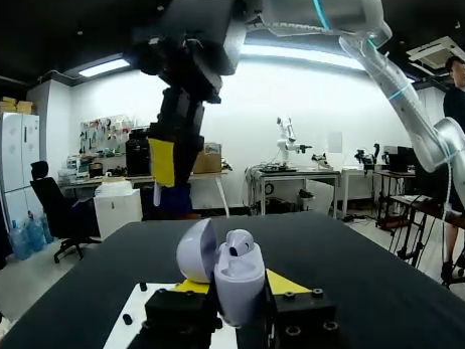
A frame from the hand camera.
So is the lavender earbud case at (x=241, y=286) further from the camera than 0.04 meters, would you say? Answer: yes
Depth reading at the spot at pixel (x=84, y=169)? Tell me briefly. Answer: 2.91 meters from the camera.
Camera-to-spot at pixel (x=331, y=114) range? Tell me briefly. Answer: About 3.07 meters from the camera.
distance the spot at pixel (x=84, y=169) and the spot at pixel (x=295, y=51)
Tell me briefly. Answer: Roughly 3.77 meters.
Report the point-to-point distance between the spot at pixel (x=157, y=86) and the lavender earbud case at (x=241, y=286). Tell me briefly. Answer: Best guess: 3.46 meters.
